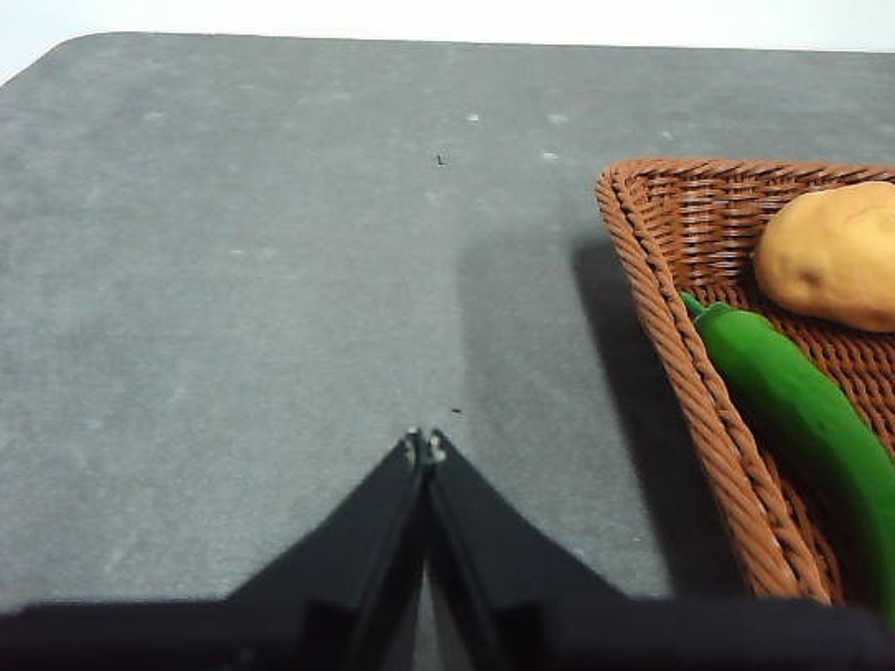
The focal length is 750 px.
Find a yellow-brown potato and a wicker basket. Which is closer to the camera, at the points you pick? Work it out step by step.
Yellow-brown potato: at (854, 254), depth: about 30.5 cm
Wicker basket: at (676, 322), depth: about 25.8 cm
Compare the depths: 25.8 < 30.5
Answer: wicker basket
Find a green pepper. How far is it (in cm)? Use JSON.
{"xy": [823, 436], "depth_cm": 24.6}
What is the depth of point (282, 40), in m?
0.710
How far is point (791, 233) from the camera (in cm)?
32.3
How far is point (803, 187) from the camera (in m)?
0.361
